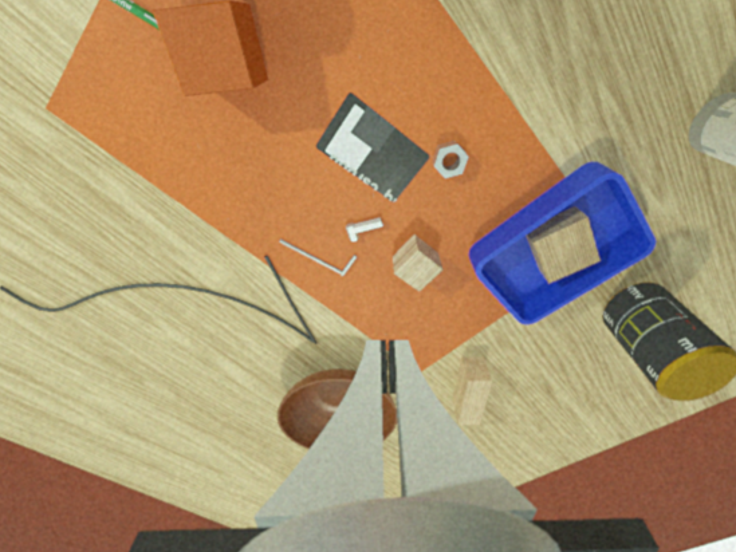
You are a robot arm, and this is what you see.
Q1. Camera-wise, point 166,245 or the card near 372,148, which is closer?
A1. the card near 372,148

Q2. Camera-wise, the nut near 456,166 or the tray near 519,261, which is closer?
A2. the nut

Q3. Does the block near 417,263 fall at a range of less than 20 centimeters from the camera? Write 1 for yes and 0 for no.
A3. 0

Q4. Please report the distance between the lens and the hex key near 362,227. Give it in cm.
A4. 36.2 centimeters

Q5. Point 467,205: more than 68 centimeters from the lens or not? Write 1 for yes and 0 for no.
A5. 0

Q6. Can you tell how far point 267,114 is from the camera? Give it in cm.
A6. 31.6 centimeters

